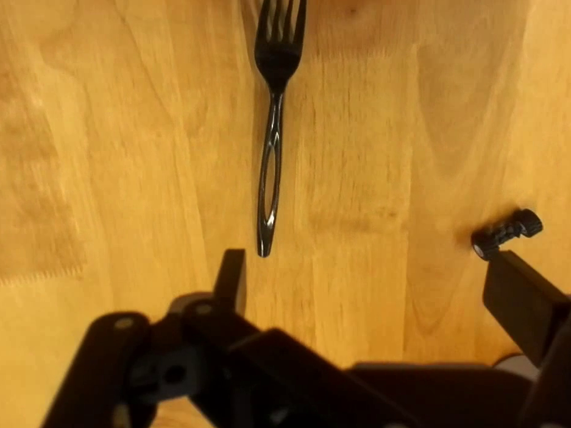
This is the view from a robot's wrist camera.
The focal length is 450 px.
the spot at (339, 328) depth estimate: 36.0 centimetres
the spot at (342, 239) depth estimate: 33.0 centimetres
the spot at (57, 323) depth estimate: 30.7 centimetres
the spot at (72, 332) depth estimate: 31.1 centimetres
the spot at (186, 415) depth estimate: 36.1 centimetres
